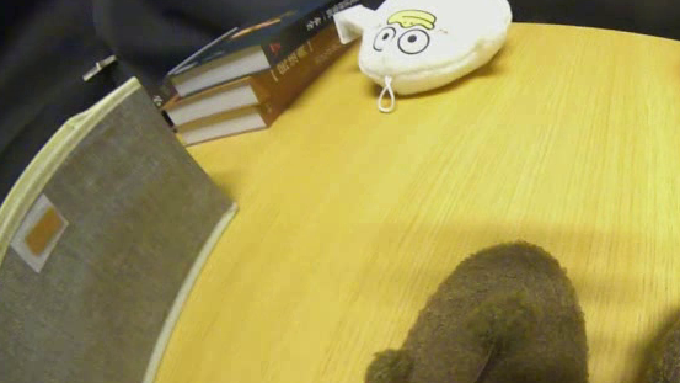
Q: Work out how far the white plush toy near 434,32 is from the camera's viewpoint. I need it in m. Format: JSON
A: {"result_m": 0.357}
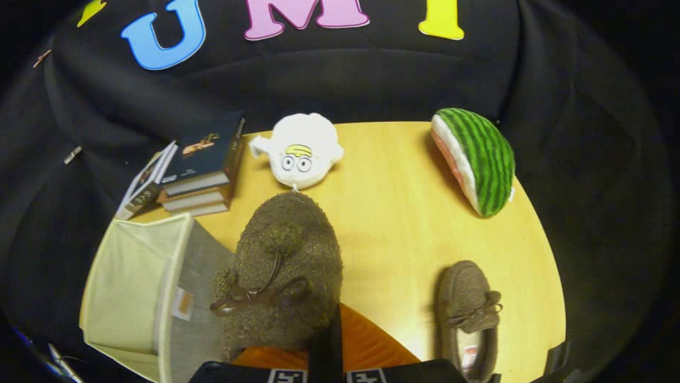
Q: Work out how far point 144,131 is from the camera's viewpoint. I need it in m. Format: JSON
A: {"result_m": 0.677}
